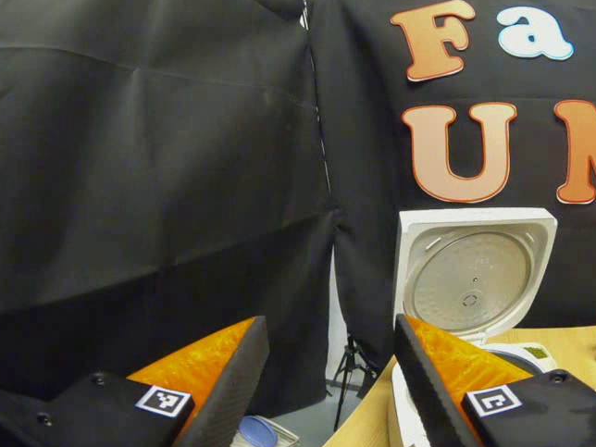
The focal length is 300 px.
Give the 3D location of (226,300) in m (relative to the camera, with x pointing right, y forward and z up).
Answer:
(-0.163, 0.634, -0.197)

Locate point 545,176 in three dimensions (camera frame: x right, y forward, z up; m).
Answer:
(0.636, 0.558, 0.125)

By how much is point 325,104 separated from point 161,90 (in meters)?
0.65

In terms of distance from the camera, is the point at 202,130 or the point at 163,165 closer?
the point at 163,165

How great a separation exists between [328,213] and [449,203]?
1.344 feet

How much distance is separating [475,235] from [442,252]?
0.165 feet

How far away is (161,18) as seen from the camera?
15.92 inches

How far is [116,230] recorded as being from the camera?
39.4cm

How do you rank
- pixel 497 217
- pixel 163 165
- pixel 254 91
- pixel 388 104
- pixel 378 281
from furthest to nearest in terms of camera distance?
pixel 378 281
pixel 388 104
pixel 254 91
pixel 163 165
pixel 497 217

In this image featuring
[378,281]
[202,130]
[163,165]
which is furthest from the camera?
[378,281]

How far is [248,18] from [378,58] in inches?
17.90

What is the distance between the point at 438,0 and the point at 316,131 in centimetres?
69.0

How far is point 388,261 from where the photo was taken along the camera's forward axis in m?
1.01

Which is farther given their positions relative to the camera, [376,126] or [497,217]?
[376,126]

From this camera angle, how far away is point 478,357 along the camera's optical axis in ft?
0.29

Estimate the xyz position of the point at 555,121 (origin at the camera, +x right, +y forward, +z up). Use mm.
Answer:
(660, 502, 286)

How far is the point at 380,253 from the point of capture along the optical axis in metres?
1.01

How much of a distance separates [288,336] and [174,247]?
0.59 metres

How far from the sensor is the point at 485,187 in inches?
27.01

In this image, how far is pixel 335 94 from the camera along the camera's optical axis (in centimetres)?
93.6

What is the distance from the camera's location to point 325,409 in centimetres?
126.0

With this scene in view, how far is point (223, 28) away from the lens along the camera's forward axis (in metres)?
0.56

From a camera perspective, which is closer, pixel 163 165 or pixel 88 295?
pixel 88 295
